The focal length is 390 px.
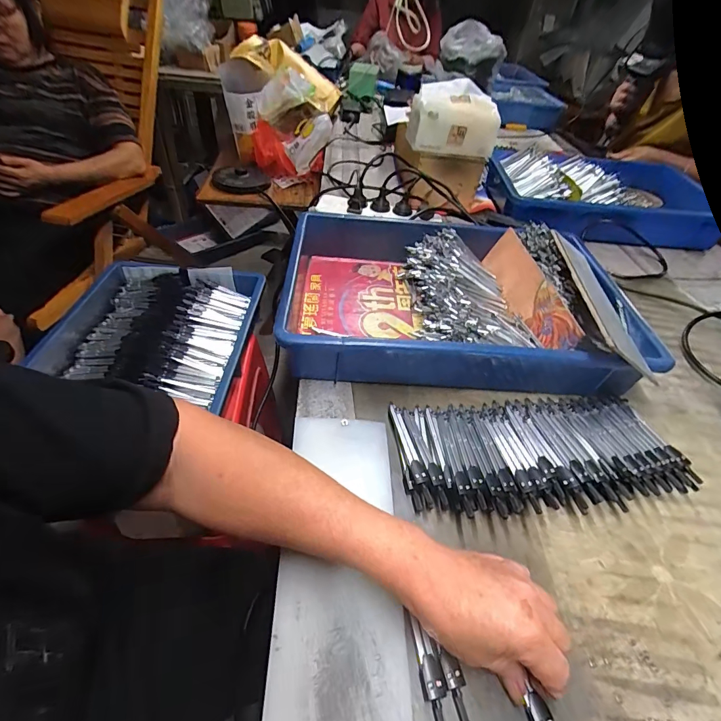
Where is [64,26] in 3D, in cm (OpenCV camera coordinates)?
(-66.9, -75.4, 87.5)

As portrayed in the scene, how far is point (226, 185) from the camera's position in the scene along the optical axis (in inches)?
37.71

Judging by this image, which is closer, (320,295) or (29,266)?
(320,295)

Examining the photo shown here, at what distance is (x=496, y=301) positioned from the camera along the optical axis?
53.5 centimetres

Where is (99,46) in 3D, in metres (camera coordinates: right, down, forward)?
(-0.574, -0.691, 0.853)

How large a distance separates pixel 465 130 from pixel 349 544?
27.05 inches

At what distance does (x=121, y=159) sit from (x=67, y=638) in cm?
110.0

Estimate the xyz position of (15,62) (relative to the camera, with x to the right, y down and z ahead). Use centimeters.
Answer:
(-77.9, -67.2, 87.6)

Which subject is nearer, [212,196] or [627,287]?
[627,287]

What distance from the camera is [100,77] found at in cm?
95.2

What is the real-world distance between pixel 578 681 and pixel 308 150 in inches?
40.83

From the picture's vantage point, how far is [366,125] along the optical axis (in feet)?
3.641

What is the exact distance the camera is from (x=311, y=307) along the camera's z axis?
525 millimetres

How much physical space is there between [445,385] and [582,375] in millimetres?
147

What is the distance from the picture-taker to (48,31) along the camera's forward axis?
0.922 meters

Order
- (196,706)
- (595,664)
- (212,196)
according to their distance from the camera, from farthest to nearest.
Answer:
(212,196)
(196,706)
(595,664)

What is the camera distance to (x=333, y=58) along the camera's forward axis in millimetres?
1211

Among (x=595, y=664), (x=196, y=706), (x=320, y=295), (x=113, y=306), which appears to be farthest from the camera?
(x=113, y=306)

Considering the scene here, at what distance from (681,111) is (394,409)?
1056 mm

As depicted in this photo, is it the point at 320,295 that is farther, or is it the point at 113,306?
the point at 113,306

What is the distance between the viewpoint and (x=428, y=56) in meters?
1.523

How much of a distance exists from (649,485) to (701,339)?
0.301 metres

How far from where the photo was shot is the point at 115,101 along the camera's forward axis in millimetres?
963
